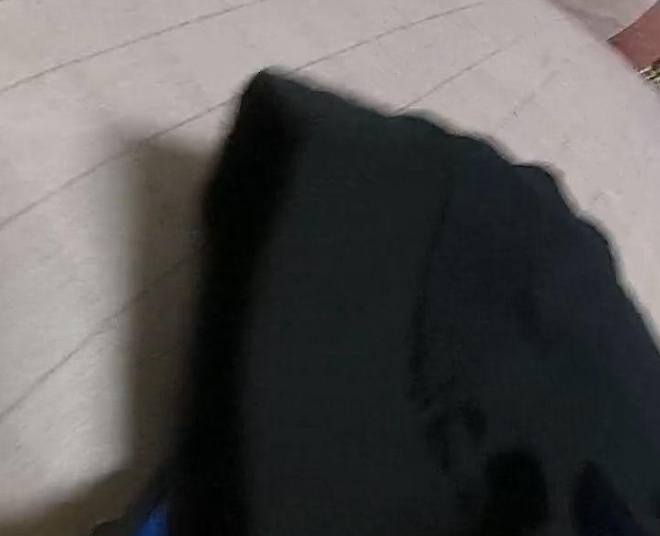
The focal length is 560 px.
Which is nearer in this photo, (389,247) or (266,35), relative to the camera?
(389,247)

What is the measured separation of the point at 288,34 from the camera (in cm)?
20.3

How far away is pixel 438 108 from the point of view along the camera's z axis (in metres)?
0.240

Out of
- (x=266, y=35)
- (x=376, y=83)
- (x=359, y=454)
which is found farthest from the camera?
(x=376, y=83)

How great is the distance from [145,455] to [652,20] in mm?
655

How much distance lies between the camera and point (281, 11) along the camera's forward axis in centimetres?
20.7

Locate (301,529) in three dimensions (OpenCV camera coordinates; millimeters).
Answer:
(-6, 44, 88)

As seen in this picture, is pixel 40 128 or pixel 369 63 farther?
pixel 369 63

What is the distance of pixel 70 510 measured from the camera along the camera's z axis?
3.84 inches

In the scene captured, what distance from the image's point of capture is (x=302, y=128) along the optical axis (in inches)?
3.83

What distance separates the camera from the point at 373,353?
0.104 meters

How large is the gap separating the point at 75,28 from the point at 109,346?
10.0 centimetres

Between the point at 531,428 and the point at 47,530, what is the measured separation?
10.6 cm

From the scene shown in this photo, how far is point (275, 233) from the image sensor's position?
9.7 cm

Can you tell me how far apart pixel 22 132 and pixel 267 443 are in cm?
10.1

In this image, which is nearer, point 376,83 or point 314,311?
point 314,311

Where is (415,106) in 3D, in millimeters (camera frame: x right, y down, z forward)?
(35, -69, 229)

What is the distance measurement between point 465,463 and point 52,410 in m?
0.086

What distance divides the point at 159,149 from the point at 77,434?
80 millimetres

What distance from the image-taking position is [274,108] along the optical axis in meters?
0.103

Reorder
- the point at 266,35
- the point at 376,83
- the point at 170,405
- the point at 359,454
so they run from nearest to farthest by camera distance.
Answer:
the point at 359,454
the point at 170,405
the point at 266,35
the point at 376,83

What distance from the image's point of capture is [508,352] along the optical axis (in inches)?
4.74

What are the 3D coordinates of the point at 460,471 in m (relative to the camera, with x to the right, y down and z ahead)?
(0.025, 0.040, 0.103)
